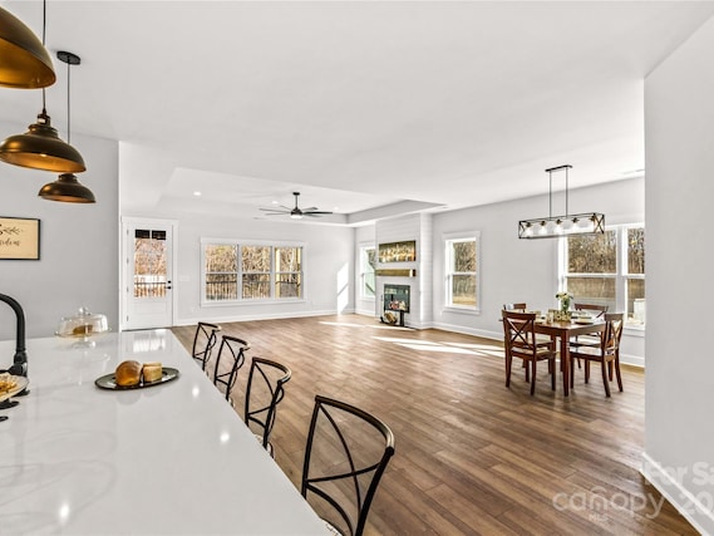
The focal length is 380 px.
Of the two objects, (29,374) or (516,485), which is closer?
(29,374)

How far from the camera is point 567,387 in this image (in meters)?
4.02

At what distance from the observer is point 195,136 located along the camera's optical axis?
3774 mm

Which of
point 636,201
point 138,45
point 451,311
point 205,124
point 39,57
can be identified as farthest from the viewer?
point 451,311

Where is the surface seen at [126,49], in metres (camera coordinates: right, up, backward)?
(-1.36, 1.30, -2.34)

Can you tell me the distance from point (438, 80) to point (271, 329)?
23.2 ft

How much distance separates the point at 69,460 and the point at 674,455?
2948 millimetres

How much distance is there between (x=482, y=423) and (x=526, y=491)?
1.03 meters

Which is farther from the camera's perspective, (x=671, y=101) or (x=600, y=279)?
(x=600, y=279)

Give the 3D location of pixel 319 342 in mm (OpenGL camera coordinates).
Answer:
(-694, -1389, -7247)

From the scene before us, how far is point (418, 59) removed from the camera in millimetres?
2376

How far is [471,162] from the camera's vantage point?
4.57 meters

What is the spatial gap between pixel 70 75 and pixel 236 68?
3.77 ft

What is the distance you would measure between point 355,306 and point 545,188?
6946 mm

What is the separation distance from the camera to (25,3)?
1945 mm

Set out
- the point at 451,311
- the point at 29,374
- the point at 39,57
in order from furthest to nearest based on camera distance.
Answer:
1. the point at 451,311
2. the point at 29,374
3. the point at 39,57

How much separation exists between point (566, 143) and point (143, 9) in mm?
3717

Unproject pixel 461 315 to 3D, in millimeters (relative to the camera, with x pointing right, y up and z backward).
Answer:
(2250, -1025, -8178)

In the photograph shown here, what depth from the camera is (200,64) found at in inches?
98.1

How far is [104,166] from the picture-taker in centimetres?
388

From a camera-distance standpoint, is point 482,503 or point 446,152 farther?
point 446,152

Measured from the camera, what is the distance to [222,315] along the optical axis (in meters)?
9.70

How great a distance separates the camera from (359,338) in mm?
7625
